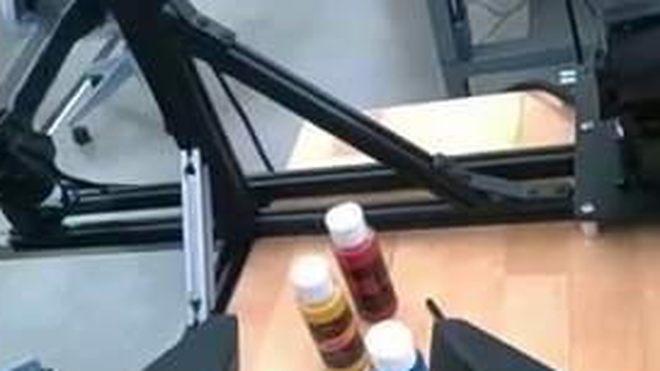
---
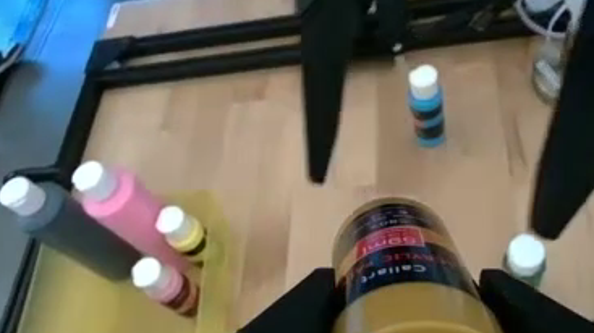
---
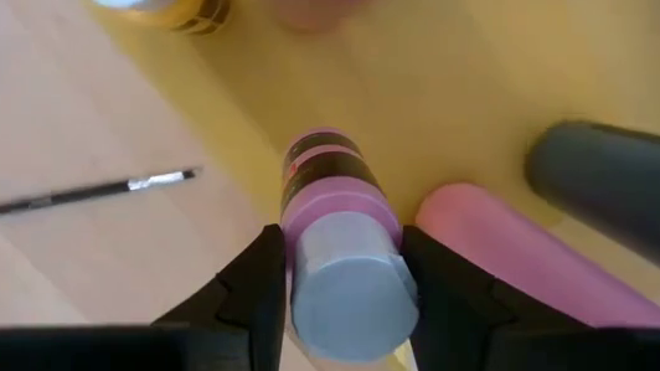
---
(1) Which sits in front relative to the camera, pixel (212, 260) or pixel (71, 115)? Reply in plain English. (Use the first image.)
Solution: Going with pixel (212, 260).
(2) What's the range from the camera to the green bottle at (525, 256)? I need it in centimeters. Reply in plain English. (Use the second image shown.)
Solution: I'd say 37.8 cm.
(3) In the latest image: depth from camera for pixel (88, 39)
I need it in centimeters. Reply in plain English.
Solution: I'd say 19.4 cm.
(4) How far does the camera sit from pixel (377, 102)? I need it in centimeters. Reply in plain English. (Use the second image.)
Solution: 62.5 cm, roughly.
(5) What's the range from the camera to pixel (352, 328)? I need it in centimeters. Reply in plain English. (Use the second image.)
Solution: Close to 7.7 cm.
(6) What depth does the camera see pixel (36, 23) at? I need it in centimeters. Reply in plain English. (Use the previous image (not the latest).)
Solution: Looks like 250.2 cm.
